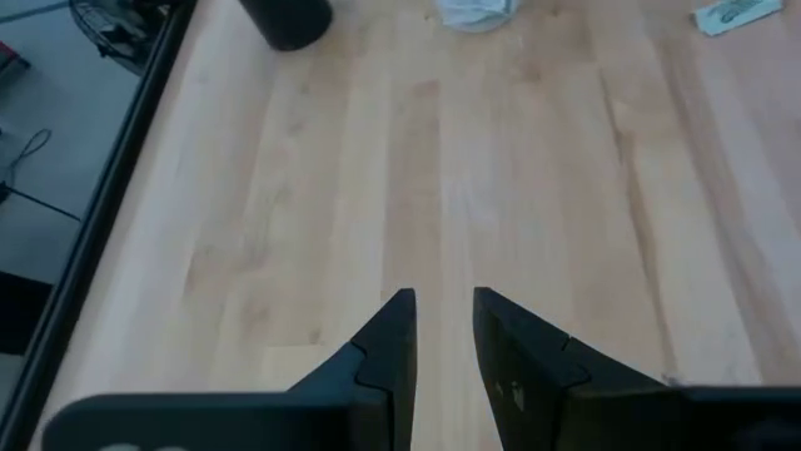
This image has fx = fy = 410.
From fingertips to the black mug located at (293, 20), what's the distance (mm)? Answer: 431
The pale green packet located at (719, 23) is the target. How far do I shift sideways and vertically to align (mm)? Positive means right and up. Answer: 255, 104
How far in front of the tool tip does the pale green packet located at (719, 23) sit along the gripper's pointing direction, ignoring sideways offset (mm)? Answer: 283
